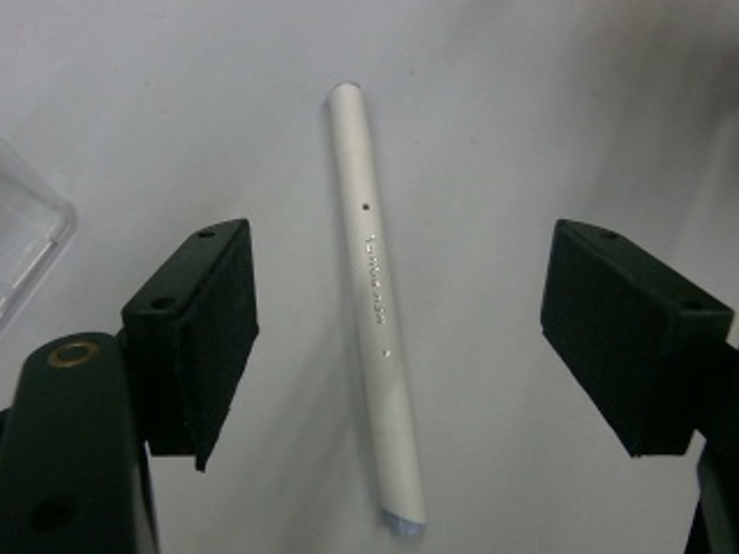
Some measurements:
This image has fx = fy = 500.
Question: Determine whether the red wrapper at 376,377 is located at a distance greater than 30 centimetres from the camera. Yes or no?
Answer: I don't see any red wrapper in this image.

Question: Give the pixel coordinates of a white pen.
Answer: 375,312

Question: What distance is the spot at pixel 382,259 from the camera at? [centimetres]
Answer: 16.5 centimetres

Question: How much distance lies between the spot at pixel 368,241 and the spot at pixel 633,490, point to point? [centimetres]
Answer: 12.2 centimetres

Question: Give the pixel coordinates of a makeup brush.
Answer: I don't see the makeup brush anywhere in the frame.

